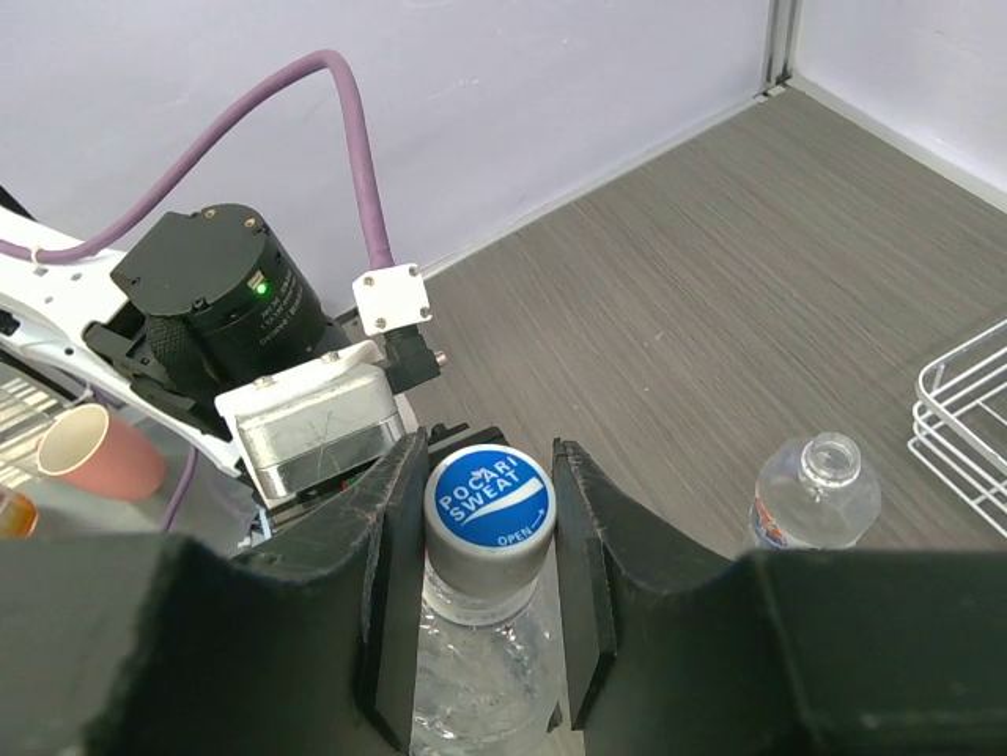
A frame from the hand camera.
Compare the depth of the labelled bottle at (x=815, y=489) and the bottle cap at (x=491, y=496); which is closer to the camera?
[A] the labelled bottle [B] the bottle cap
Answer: B
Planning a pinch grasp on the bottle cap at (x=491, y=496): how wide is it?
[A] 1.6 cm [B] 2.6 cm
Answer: B
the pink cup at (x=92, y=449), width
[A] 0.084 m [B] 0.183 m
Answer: A
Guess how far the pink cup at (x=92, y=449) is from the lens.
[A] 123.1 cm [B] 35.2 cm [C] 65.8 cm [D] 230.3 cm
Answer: C
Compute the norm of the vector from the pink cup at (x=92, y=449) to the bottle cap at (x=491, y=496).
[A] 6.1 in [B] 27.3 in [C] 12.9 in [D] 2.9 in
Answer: B
